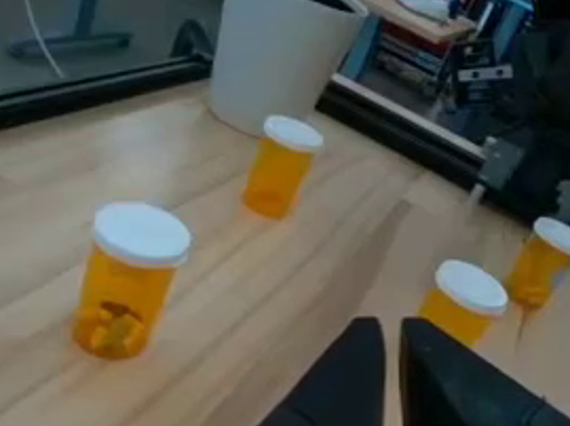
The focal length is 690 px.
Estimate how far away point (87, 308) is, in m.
0.33
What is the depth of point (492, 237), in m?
0.67
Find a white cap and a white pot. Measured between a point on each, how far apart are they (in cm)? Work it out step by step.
White cap: pixel (142, 233), depth: about 32.1 cm
White pot: pixel (286, 36), depth: about 59.5 cm
Gap in the image plane: about 17.8 cm
Depth gap = 59.5 - 32.1 = 27.4 cm
Total distance = sqrt(gap in the image plane^2 + depth gap^2) = sqrt(17.8^2 + 27.4^2) = 32.7 cm
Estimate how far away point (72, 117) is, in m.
0.54
